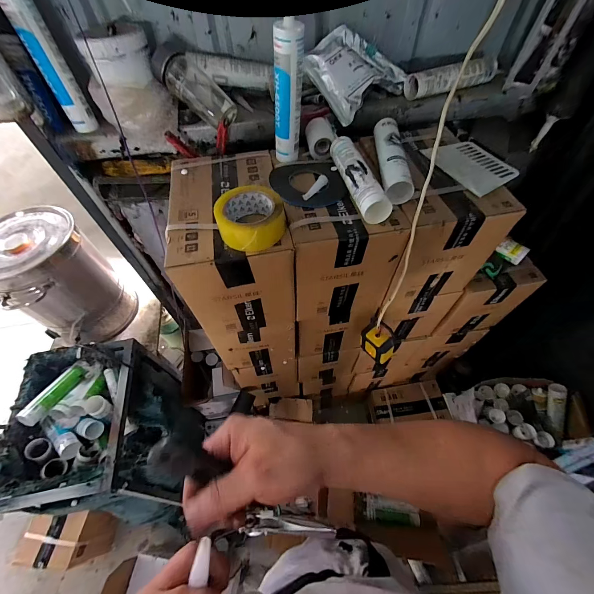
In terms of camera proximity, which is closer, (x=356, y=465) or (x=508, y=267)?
(x=356, y=465)

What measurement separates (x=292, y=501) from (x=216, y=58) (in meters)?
1.441

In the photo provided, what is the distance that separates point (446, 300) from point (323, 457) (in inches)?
24.41

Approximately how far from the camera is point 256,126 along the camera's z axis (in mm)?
629

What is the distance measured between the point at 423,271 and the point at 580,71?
520mm

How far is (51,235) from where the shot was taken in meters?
0.827

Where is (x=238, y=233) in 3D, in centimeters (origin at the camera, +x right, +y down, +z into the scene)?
(-9.2, -9.9, 44.5)

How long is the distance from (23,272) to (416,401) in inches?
57.81

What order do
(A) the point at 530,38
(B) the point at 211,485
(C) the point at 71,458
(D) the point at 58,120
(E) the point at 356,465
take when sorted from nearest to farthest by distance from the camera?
(B) the point at 211,485
(E) the point at 356,465
(A) the point at 530,38
(D) the point at 58,120
(C) the point at 71,458

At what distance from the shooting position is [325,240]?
0.471 metres

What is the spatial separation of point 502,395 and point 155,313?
1.376 m

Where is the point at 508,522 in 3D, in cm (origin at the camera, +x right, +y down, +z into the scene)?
(18.2, 19.5, 24.3)

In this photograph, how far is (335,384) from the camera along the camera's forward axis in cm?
124.5

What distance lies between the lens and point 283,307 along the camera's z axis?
59.5 centimetres

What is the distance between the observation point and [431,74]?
609mm

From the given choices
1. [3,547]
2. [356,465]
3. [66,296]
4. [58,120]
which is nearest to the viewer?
[356,465]

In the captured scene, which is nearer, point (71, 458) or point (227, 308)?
point (227, 308)

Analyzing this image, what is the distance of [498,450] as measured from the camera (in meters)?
0.281

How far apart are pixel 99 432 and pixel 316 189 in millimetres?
892

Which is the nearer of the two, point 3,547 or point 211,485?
point 211,485

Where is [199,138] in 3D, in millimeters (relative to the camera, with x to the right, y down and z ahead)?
(-218, -356, 632)

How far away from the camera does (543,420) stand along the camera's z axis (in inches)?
38.87

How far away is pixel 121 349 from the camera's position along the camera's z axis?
0.870 metres
